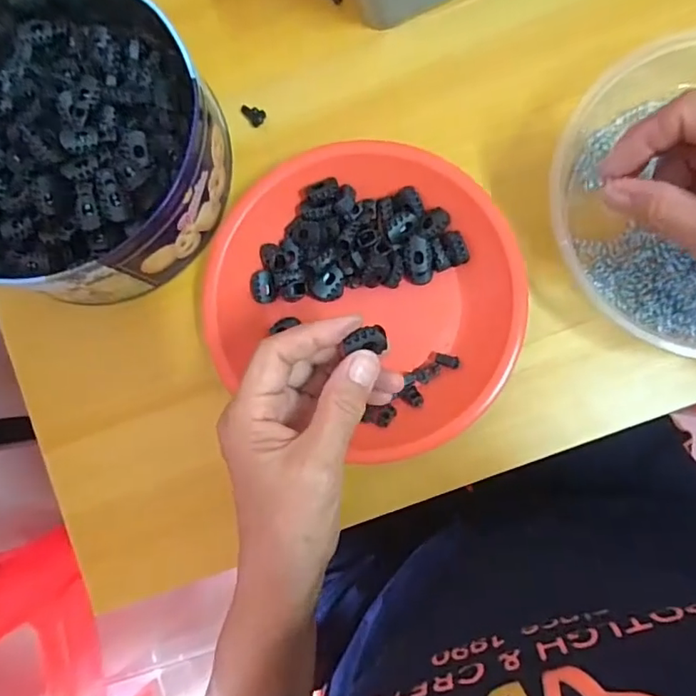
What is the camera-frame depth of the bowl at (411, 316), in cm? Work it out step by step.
Opposite edges: (203, 302), (529, 302)
Real size parallel to the image plane: about 21.1 cm
Size in the image = 529 - 203 = 326 px
Focal length: about 550 px
Distance from the camera = focal length * real size / size in the image = 550 * 21.1 / 326 = 35.6 cm
